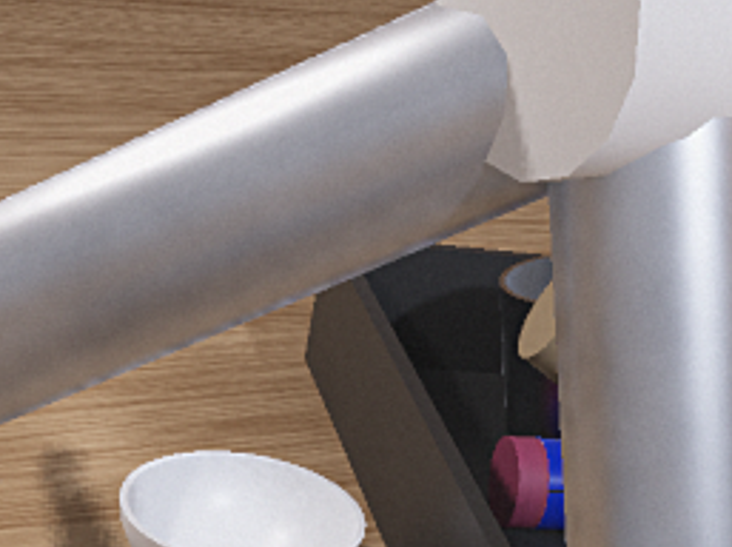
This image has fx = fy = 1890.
distance between the spot at <522, 220> and the spot at <722, 357> (m): 0.916
the spot at <722, 357> z-depth (m): 0.454
further back: the spot at <639, 488> or the bowl near <240, 528>: bowl near <240, 528>
farther one between the spot at <519, 499> and the spot at <408, 260>: spot at <408, 260>
deeper of the spot at <522, 220> and the spot at <232, 545>: spot at <522, 220>
